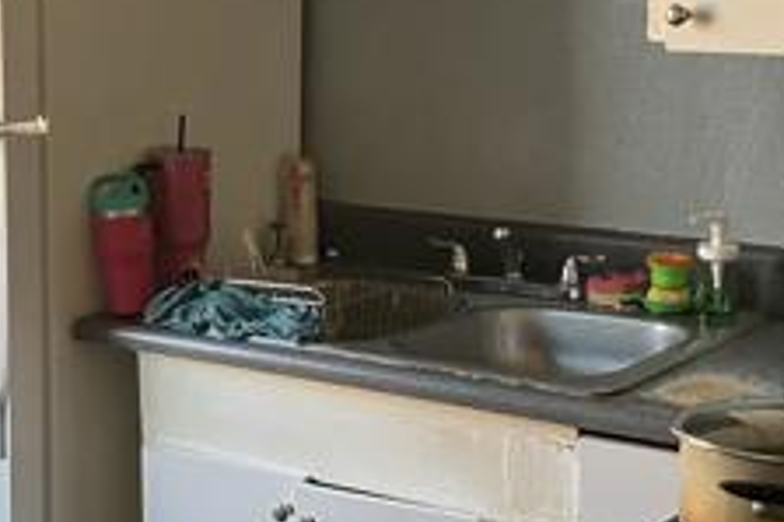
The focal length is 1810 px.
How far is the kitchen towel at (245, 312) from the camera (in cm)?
269.1
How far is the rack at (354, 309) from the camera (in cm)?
281.3
